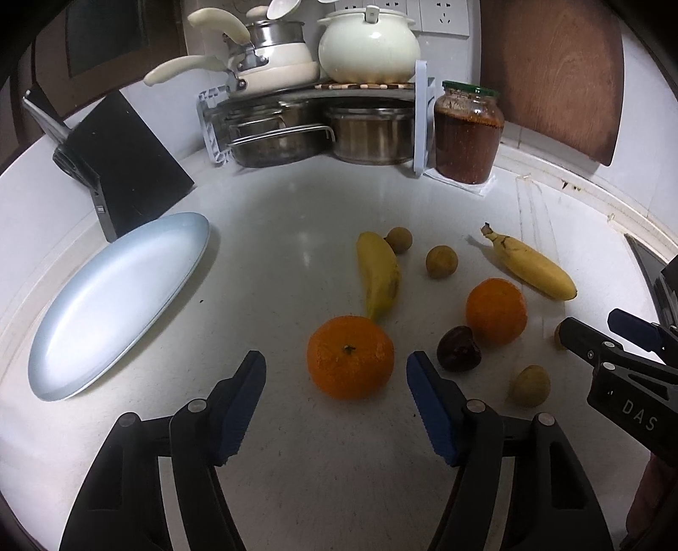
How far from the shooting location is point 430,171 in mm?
340

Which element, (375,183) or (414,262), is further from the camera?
(375,183)

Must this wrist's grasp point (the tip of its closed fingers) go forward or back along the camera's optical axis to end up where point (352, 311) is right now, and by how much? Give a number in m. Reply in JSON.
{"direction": "forward", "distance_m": 0.058}

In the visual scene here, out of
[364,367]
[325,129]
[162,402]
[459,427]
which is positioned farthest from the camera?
[325,129]

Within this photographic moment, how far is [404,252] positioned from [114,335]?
0.291 meters

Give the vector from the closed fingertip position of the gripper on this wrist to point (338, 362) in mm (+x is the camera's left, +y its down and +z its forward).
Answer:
(-2, 1, -8)

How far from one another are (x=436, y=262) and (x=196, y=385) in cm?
19.9

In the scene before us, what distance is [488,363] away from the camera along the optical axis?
0.148 m

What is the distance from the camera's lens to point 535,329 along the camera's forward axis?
15.8cm

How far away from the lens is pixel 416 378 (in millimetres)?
101

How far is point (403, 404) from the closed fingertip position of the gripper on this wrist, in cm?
5.3

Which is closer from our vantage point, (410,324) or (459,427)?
(459,427)

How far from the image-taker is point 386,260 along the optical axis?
185mm

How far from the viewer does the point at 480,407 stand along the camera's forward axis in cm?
7.0

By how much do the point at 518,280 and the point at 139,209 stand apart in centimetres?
48.5

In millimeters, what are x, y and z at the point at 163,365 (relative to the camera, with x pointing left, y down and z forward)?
(134, 61, 164)

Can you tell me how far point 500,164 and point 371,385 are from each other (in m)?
0.467

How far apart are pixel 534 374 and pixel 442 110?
321 millimetres

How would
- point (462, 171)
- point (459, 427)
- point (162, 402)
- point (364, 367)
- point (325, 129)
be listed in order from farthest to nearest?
point (325, 129) > point (462, 171) > point (162, 402) > point (364, 367) > point (459, 427)

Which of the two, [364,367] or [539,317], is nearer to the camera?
[364,367]

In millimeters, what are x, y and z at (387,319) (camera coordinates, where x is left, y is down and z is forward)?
(-36, 22, 181)

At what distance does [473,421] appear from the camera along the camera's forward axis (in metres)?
0.065

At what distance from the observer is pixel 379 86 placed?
0.859 ft

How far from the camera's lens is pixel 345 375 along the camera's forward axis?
12.1 centimetres

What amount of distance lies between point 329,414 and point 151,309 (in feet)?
0.614

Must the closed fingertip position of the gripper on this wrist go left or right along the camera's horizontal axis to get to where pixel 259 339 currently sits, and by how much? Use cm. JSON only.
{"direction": "left", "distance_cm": 5.4}

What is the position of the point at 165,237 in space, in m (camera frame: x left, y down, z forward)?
(0.213, -0.064, 0.271)
